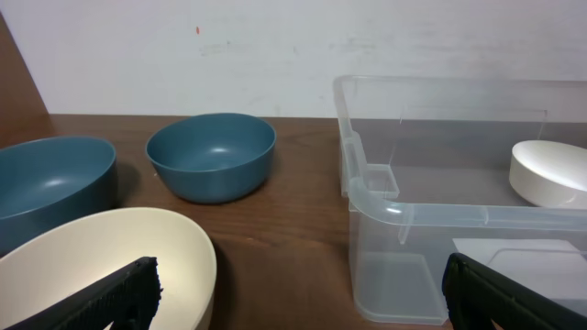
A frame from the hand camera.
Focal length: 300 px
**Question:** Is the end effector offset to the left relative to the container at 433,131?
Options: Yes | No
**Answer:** Yes

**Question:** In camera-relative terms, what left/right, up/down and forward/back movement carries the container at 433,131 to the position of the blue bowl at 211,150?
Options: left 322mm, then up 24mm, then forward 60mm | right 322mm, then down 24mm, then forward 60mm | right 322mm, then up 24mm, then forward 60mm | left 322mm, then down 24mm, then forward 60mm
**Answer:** left 322mm, then down 24mm, then forward 60mm

